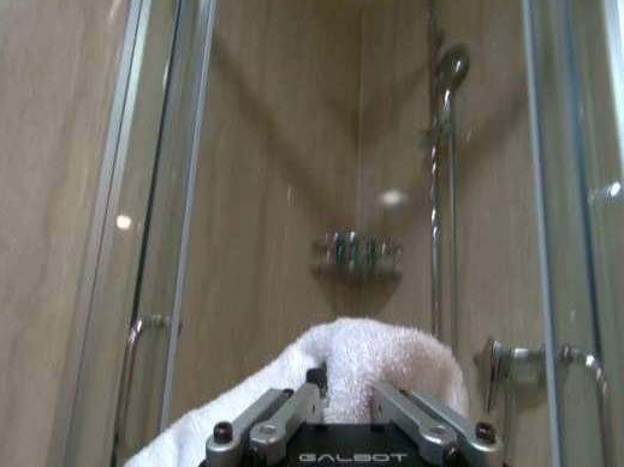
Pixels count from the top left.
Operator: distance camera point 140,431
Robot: 50.2 cm.
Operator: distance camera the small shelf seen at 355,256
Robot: 127.4 cm.
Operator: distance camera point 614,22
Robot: 84.3 cm.
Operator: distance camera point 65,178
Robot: 88.2 cm.
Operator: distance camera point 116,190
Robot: 90.0 cm.
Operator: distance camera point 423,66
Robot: 133.6 cm.
